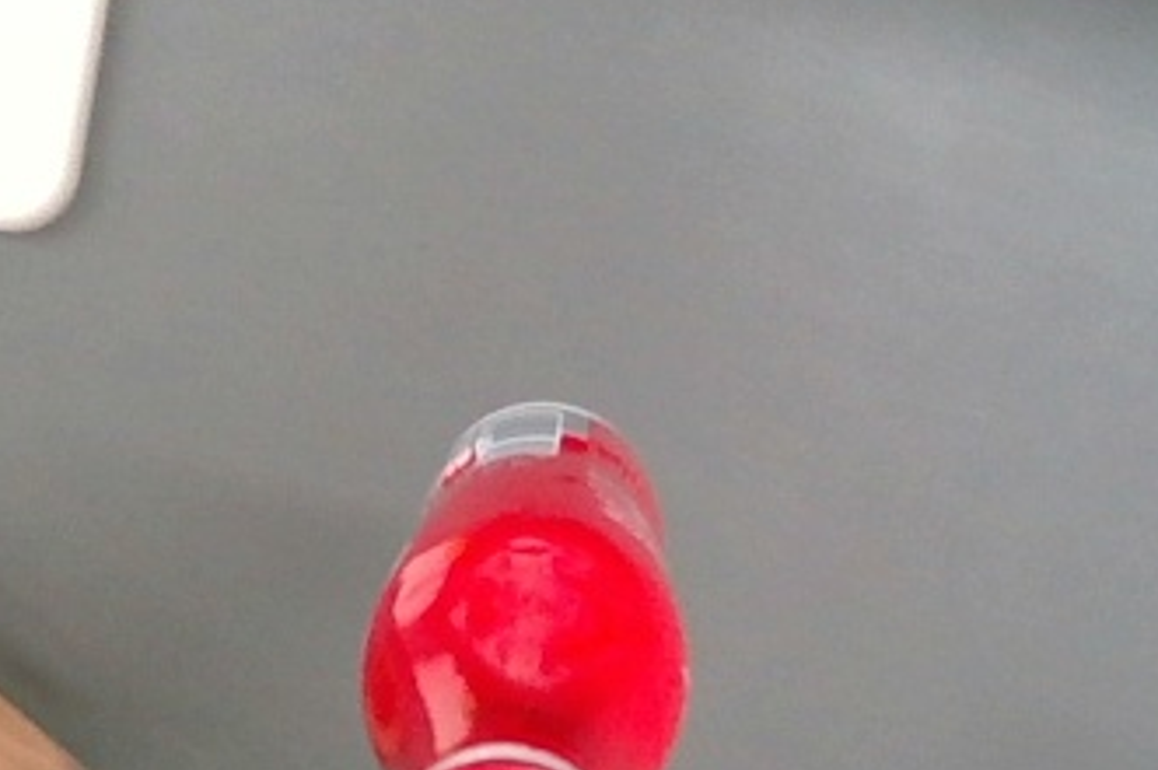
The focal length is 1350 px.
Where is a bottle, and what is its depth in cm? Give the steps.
Position in the image: (526, 642)
Endpoints: (369, 726), (680, 726)
Size in the image = 680 - 369 = 311 px
Real size: about 4.6 cm
Distance = focal length * real size / size in the image = 1350 * 4.6 / 311 = 20.0 cm
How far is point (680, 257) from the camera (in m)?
0.59
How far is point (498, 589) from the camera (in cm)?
19.1
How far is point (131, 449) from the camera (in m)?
0.62
